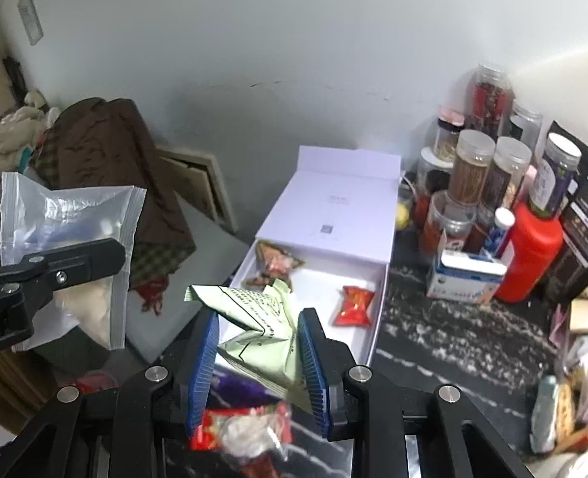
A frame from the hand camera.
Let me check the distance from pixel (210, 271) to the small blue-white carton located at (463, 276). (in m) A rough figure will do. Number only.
0.72
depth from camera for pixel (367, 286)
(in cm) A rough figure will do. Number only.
48
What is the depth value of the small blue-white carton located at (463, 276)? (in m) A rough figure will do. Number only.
0.40
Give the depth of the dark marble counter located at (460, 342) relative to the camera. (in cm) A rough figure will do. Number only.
39
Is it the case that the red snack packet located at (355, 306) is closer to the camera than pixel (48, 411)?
nope
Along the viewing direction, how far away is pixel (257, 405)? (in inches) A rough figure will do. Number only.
14
